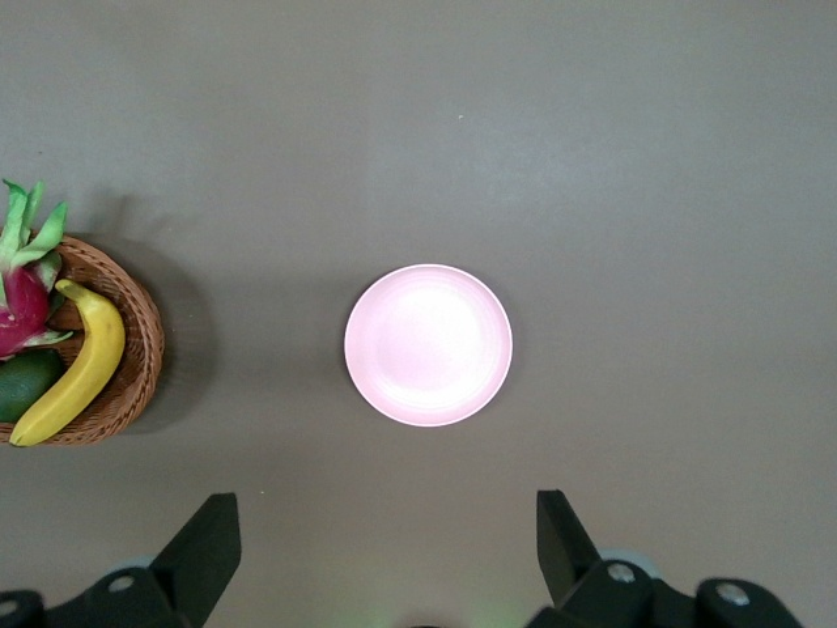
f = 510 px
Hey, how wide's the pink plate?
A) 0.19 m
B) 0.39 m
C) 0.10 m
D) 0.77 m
A

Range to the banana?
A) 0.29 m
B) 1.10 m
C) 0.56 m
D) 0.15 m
C

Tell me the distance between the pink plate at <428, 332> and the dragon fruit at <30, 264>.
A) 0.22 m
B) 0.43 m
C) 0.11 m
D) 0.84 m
B

